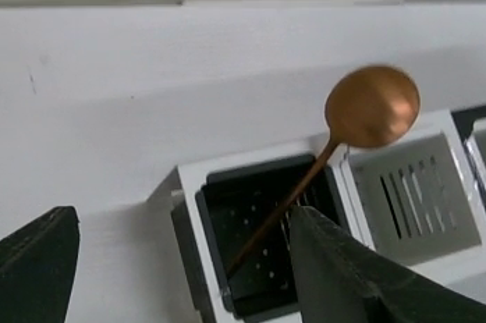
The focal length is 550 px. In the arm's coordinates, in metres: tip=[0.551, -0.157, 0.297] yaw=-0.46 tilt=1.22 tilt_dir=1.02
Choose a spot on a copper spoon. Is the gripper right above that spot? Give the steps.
Copper spoon: at (371, 106)
Where the gripper would land: (105, 292)
Gap right in the picture ≈ 0.124 m
Gap up in the picture ≈ 0.085 m
Picture right, in the arm's axes = (cos(yaw), sin(yaw)) = (cos(-0.46), sin(-0.46)) = (0.896, -0.444)
Picture up, in the arm's axes = (-sin(yaw), cos(yaw)) = (0.444, 0.896)
Move = gap right × picture right + gap up × picture up = 0.124 × (0.896, -0.444) + 0.085 × (0.444, 0.896) = (0.149, 0.021) m
New position = tip + move = (0.551, -0.157) + (0.149, 0.021) = (0.700, -0.136) m
Distance to move = √(0.149² + 0.021²) = 0.150 m
Lined up (within 0.02 m)? 0.150 ≥ 0.02, so no
